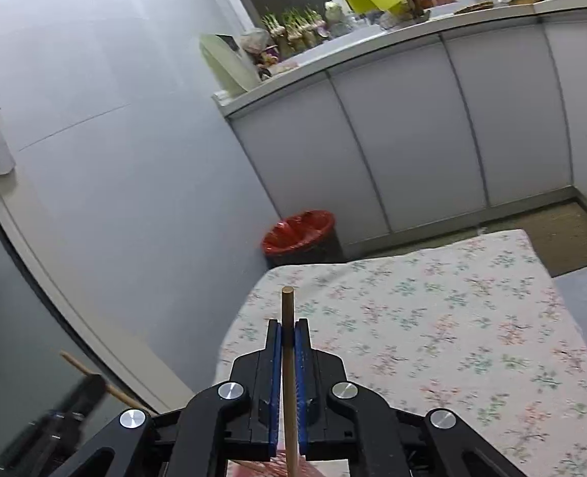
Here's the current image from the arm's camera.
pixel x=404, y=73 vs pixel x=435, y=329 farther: Pixel x=404, y=73.
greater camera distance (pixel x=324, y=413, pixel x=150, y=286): Pixel x=150, y=286.
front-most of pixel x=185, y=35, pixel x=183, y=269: Pixel x=183, y=269.
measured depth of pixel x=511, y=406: 27.5 centimeters.
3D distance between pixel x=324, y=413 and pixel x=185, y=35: 126.7 centimeters.
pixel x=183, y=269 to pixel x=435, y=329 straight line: 57.2 centimeters.
